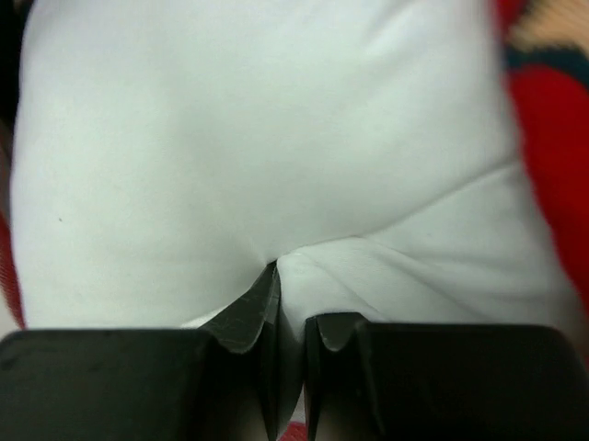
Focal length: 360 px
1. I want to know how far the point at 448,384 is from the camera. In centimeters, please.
3.0
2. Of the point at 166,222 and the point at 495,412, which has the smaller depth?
point at 495,412
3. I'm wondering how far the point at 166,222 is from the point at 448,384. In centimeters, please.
10.7
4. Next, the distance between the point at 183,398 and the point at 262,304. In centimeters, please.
6.4
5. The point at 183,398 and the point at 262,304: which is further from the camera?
point at 262,304
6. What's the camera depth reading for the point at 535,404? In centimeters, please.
2.9
